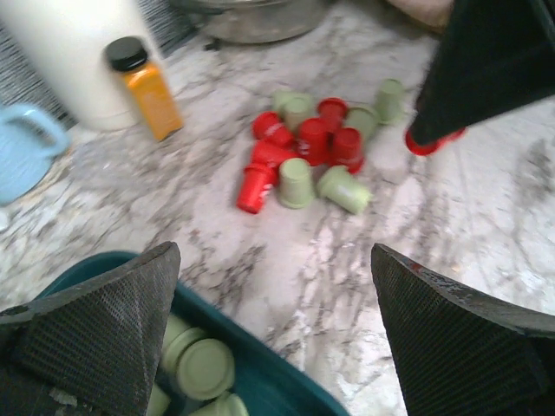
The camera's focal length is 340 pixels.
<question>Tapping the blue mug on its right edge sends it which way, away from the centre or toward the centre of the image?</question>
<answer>away from the centre</answer>
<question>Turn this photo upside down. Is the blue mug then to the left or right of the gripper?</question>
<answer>right</answer>
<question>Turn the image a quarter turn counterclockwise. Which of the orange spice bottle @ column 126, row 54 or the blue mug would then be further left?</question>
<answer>the orange spice bottle</answer>
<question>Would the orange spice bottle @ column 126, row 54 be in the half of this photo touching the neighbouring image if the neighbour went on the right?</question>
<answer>no</answer>
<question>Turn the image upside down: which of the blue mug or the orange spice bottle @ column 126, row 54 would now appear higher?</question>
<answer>the blue mug</answer>
